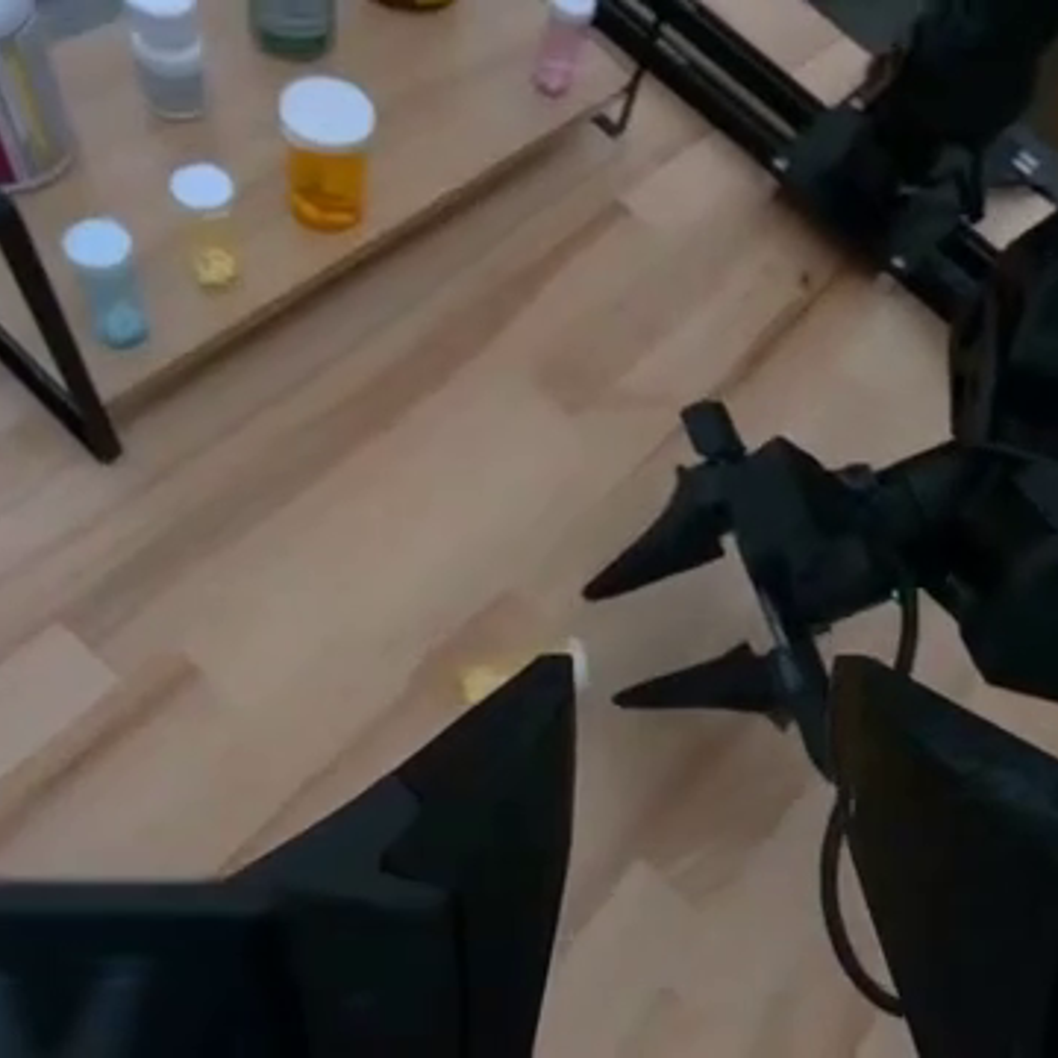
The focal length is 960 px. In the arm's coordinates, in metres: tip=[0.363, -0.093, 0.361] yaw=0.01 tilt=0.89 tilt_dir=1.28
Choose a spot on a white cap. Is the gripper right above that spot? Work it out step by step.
White cap: pixel (330, 116)
Going straight down, the gripper lands at: (366, 953)
Gap right in the picture ≈ -0.075 m
Gap up in the picture ≈ 0.361 m
Picture right, in the arm's axes = (cos(yaw), sin(yaw)) = (cos(0.01), sin(0.01)) = (1.000, 0.010)
Picture up, in the arm's axes = (-sin(yaw), cos(yaw)) = (-0.010, 1.000)
Move = gap right * picture right + gap up * picture up = -0.075 * (1.000, 0.010) + 0.361 * (-0.010, 1.000) = (-0.079, 0.360) m
Target = tip + move = (0.363, -0.093) + (-0.079, 0.360) = (0.284, 0.267) m
Length of the move = sqrt((-0.079)^2 + 0.360^2) = 0.369 m
Lined up (within 0.02 m)? 0.369 >= 0.02, so no
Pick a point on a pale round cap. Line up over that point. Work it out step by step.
Pale round cap: pixel (95, 236)
Going straight down, the gripper lands at: (366, 953)
Gap right in the picture ≈ -0.157 m
Gap up in the picture ≈ 0.267 m
Picture right, in the arm's axes = (cos(yaw), sin(yaw)) = (cos(0.01), sin(0.01)) = (1.000, 0.010)
Picture up, in the arm's axes = (-sin(yaw), cos(yaw)) = (-0.010, 1.000)
Move = gap right * picture right + gap up * picture up = -0.157 * (1.000, 0.010) + 0.267 * (-0.010, 1.000) = (-0.160, 0.265) m
Target = tip + move = (0.363, -0.093) + (-0.160, 0.265) = (0.203, 0.172) m
Length of the move = sqrt((-0.160)^2 + 0.265^2) = 0.310 m
Already lined up (within 0.02 m)? 0.310 >= 0.02, so no
